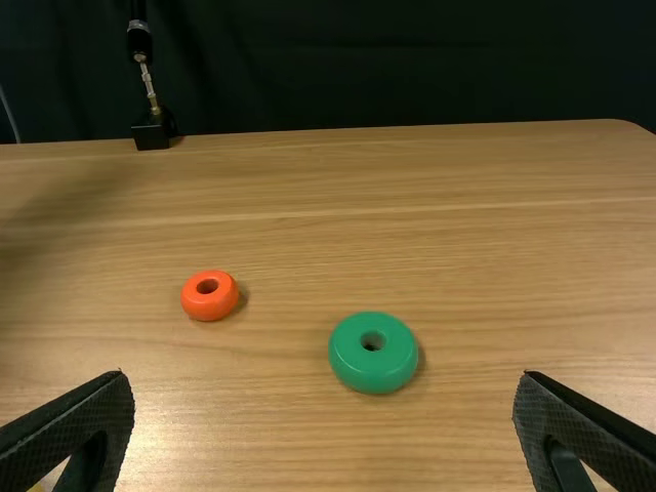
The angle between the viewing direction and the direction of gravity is 53 degrees.
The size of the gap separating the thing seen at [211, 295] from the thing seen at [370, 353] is 0.082 metres.
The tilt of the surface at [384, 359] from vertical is 88 degrees.
